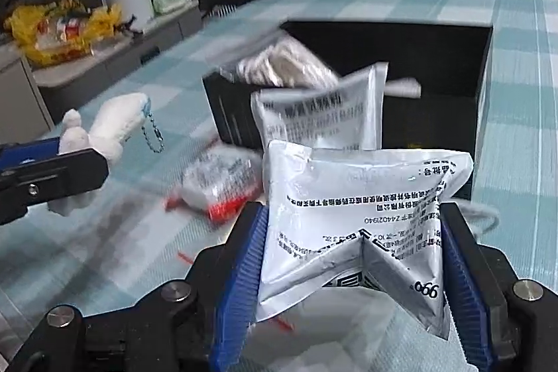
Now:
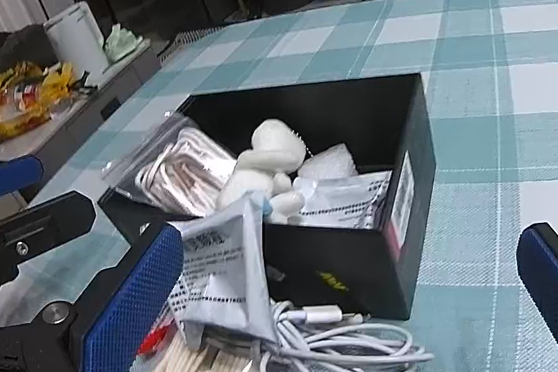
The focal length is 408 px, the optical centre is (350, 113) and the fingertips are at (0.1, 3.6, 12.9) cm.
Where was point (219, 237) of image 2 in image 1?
[337, 99]
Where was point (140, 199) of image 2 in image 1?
[243, 82]
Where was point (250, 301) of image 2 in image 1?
[364, 146]
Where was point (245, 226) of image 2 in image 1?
[369, 88]
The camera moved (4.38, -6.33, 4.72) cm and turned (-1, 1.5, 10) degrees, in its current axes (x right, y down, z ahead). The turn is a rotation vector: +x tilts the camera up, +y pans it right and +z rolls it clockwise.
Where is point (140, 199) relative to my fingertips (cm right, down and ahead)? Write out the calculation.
Match in image 1: (243, 82)
Lens distortion: too large to triangulate
Depth: about 21.9 cm
Right of the camera: about -12.8 cm
Down from the camera: about 5.2 cm
Offset = (right, down, depth) - fingertips = (-12.8, 5.2, 21.9) - (0.1, 3.6, 12.9) = (-12.9, 1.6, 9.0) cm
Between the fingers? no
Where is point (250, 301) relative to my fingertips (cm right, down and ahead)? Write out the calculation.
Match in image 1: (364, 146)
Lens distortion: too large to triangulate
Depth: about 14.8 cm
Right of the camera: about -4.1 cm
Down from the camera: about 7.5 cm
Offset = (right, down, depth) - fingertips = (-4.1, 7.5, 14.8) - (0.1, 3.6, 12.9) = (-4.2, 3.9, 1.9) cm
Between the fingers? no
